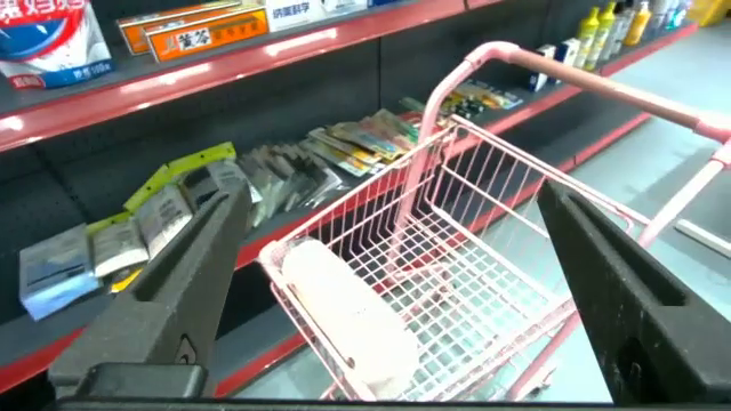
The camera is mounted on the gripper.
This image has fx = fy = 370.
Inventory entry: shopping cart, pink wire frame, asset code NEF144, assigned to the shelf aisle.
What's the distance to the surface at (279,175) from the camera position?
94 centimetres
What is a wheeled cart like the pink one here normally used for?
Carrying goods while shopping
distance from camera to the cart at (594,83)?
61 centimetres
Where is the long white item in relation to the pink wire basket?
The long white item is lying inside the pink wire basket.
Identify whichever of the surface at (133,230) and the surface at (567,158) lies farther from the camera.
the surface at (567,158)
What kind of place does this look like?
It looks like a store aisle with dark shelves of packaged goods.
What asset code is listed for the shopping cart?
The shopping cart's asset code is NEF144.
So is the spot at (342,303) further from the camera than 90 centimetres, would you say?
nope
